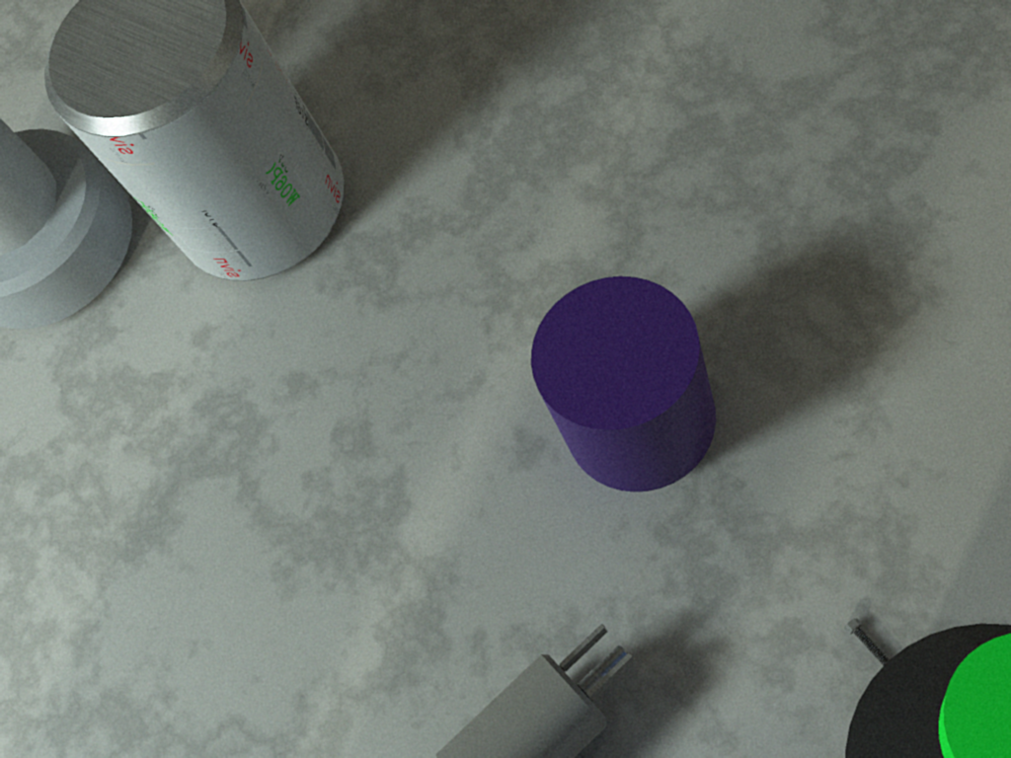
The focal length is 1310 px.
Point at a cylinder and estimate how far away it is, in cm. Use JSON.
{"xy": [626, 382], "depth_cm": 40.8}
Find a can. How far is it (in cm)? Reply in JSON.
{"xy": [198, 129], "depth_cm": 44.1}
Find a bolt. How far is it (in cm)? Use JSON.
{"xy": [865, 640], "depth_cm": 41.2}
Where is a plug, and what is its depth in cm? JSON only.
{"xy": [542, 710], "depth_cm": 39.2}
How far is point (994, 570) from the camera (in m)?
0.414
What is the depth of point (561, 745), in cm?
39.4
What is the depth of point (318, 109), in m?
0.558
